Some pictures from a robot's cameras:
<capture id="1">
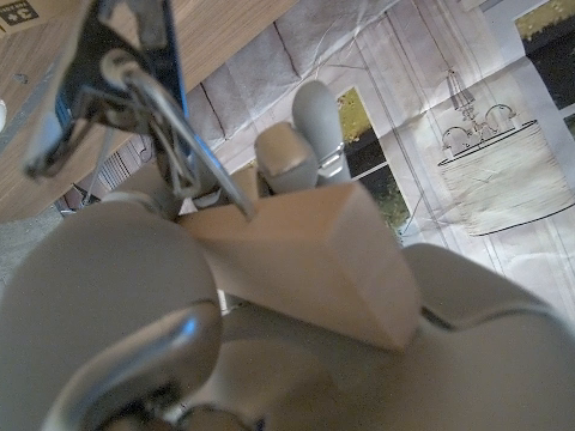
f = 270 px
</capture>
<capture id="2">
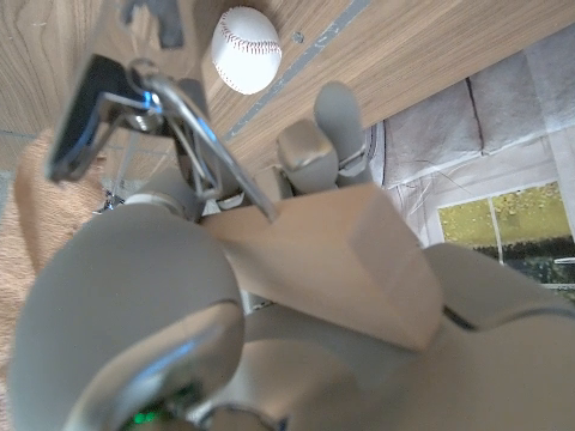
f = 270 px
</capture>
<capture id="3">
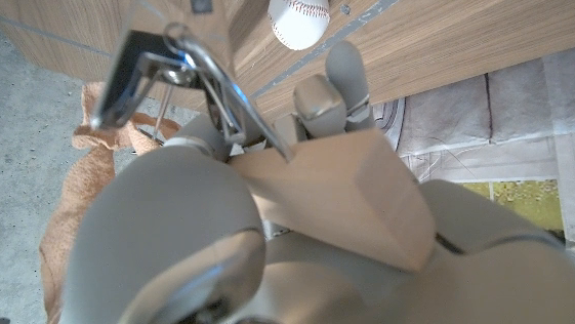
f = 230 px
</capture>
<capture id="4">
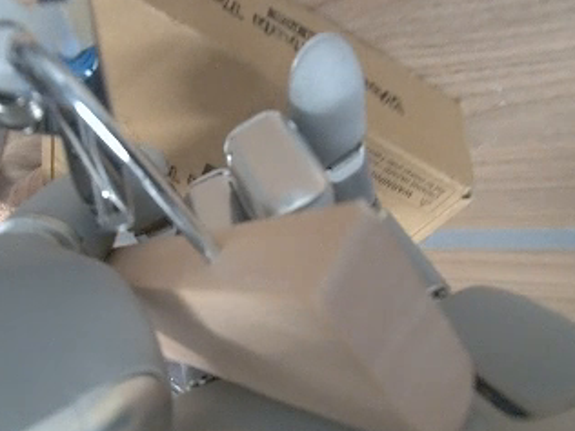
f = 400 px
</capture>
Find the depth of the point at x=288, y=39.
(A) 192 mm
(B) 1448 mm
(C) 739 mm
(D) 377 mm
A
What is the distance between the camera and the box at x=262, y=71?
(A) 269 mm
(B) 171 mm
B
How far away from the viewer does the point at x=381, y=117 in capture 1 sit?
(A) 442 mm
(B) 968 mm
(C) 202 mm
A
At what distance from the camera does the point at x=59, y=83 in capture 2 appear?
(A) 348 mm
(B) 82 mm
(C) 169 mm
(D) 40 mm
A
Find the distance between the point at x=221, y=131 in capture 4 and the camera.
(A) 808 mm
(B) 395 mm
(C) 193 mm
C
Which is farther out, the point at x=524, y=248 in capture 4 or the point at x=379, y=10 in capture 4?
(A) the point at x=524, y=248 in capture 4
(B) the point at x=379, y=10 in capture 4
A
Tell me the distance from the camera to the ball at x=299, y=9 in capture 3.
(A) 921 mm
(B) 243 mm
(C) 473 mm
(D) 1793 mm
B
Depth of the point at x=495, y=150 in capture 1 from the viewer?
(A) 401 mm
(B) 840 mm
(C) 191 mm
A
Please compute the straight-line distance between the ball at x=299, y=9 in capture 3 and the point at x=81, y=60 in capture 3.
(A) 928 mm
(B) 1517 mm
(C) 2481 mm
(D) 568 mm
D
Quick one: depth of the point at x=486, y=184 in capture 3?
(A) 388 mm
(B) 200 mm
A
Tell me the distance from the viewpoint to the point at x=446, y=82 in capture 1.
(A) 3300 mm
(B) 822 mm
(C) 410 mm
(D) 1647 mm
C
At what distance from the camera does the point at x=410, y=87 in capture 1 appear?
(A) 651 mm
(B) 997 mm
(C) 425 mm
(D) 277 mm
C
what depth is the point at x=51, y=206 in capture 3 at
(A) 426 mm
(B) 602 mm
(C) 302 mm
B
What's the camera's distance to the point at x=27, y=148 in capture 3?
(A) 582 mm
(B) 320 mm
A
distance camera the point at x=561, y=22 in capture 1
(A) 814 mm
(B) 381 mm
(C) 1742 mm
B
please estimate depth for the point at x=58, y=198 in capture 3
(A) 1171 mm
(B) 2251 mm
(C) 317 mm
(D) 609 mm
D
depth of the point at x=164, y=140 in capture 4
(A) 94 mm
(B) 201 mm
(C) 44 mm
B
